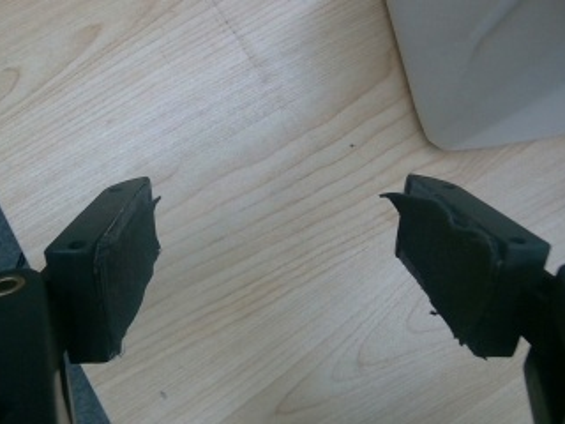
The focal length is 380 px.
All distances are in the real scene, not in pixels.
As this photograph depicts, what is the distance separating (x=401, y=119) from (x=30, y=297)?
0.647 feet

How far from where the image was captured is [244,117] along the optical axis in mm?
208

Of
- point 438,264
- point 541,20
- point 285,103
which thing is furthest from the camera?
point 285,103

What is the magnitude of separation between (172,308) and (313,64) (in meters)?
0.15

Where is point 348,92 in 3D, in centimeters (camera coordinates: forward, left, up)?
(21.5, -3.6, 6.6)

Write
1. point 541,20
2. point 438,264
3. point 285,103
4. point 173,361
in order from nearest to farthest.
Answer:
point 438,264
point 541,20
point 173,361
point 285,103

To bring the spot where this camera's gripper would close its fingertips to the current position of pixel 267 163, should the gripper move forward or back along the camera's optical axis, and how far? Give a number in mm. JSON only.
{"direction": "forward", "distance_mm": 97}

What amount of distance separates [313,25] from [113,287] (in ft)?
0.64

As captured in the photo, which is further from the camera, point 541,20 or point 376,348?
point 376,348

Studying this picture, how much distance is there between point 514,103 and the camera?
5.81 inches

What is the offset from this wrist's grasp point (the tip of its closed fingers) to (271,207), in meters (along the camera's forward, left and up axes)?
(0.094, 0.003, -0.002)

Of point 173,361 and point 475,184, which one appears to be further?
point 475,184

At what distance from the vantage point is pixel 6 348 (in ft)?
0.17

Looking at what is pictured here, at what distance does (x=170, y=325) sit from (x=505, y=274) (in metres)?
0.16

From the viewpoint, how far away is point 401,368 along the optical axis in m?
0.20

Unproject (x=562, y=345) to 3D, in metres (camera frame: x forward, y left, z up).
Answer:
(0.067, -0.046, -0.022)

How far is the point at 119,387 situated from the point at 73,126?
138mm

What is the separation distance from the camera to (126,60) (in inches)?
8.16

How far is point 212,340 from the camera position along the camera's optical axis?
0.19 m

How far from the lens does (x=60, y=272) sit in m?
0.07

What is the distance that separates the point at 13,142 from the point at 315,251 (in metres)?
0.17

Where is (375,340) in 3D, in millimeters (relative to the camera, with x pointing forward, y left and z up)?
(196, -46, -64)

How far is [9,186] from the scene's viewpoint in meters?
0.19

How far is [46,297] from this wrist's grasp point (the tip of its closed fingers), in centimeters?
6.1

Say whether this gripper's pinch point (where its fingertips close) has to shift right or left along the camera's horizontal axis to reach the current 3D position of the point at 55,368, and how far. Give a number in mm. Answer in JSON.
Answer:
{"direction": "left", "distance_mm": 29}

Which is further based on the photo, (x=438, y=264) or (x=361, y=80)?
(x=361, y=80)

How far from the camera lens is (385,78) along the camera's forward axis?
21.8 cm
